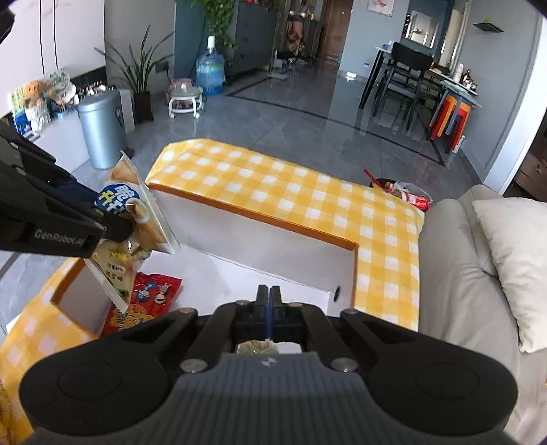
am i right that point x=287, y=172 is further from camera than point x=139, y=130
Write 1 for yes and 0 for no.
0
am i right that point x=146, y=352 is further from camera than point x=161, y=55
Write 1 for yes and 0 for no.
0
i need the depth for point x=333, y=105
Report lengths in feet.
It's 7.5ft away.
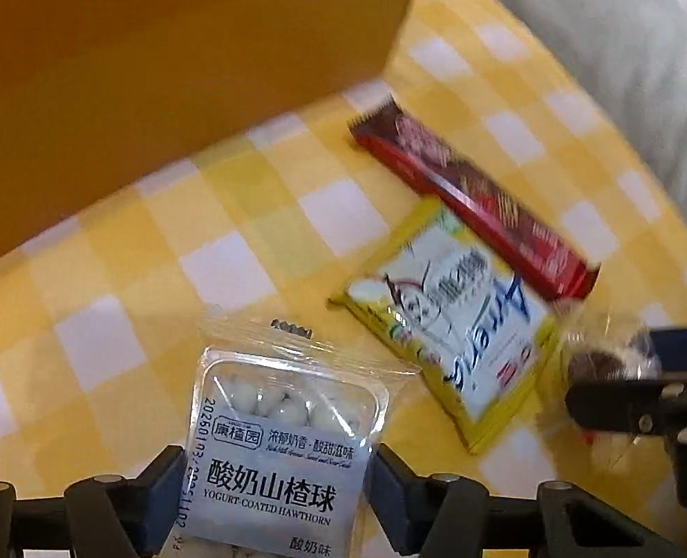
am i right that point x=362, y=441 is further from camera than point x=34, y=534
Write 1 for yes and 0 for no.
1
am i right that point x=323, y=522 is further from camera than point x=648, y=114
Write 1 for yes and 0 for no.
0
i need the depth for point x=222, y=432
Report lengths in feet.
It's 0.5ft away.
